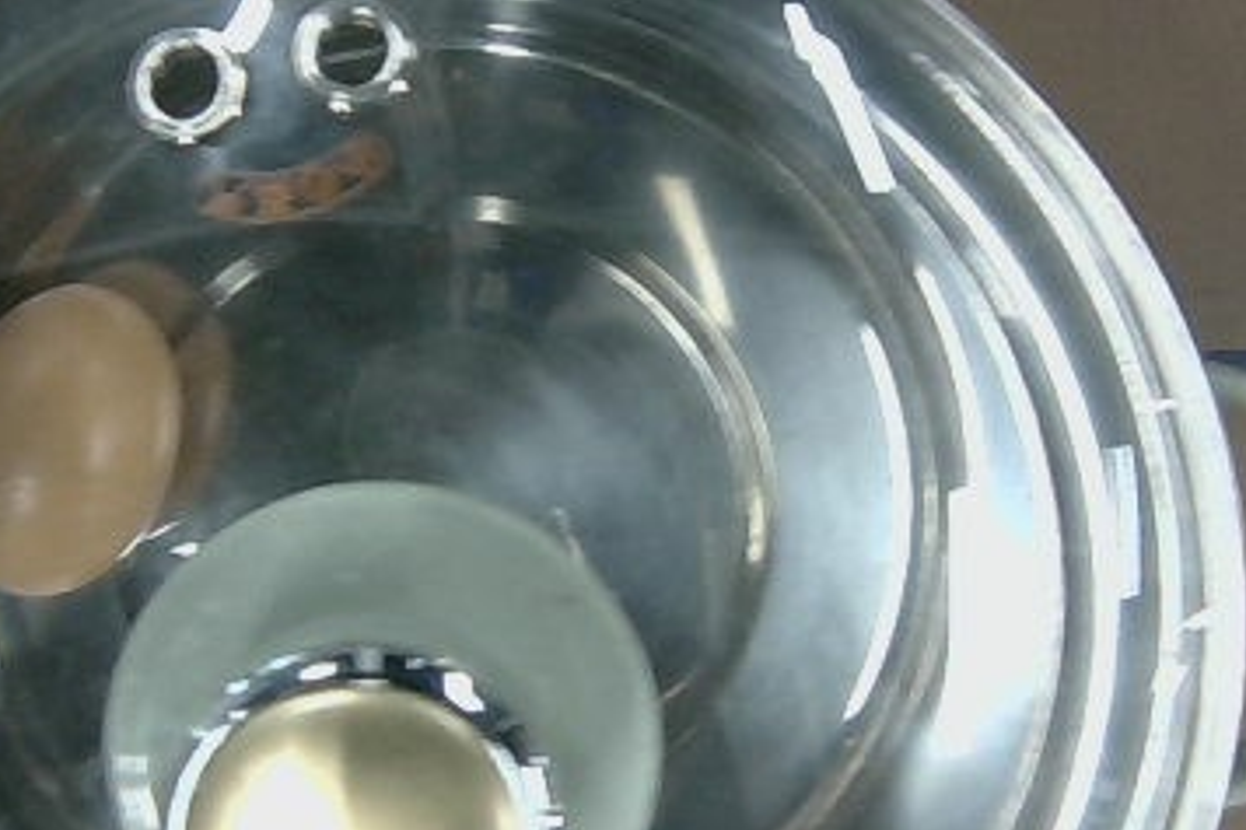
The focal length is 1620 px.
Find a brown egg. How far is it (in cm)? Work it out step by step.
Pixel: (64, 397)
Edges: (63, 288), (63, 590)
Size in the image = 590 - 288 = 302 px
Actual size ≈ 5.6 cm
Distance = focal length × actual size / size in the image = 1620 × 5.6 / 302 = 30.0 cm
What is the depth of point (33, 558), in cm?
29.5
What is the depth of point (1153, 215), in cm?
35.7
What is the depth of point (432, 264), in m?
0.320
